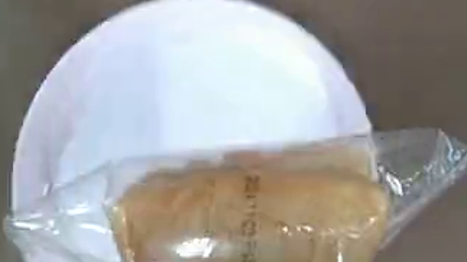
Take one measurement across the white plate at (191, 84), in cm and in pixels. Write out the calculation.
Real size ≈ 15.7 cm
Edges: (25, 118), (327, 51)
Size in pixels = √((327 − 25)² + (118 − 51)²) = 309 px
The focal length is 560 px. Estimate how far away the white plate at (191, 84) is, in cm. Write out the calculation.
Distance = focal length × real size ÷ size in pixels = 560 × 15.7 ÷ 309 = 28.5 cm
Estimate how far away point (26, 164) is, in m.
0.284
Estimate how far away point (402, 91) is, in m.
0.295
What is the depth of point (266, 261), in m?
0.109
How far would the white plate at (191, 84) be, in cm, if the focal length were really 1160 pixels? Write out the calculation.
Distance = focal length × real size ÷ size in pixels = 1160 × 15.7 ÷ 309 = 58.9 cm
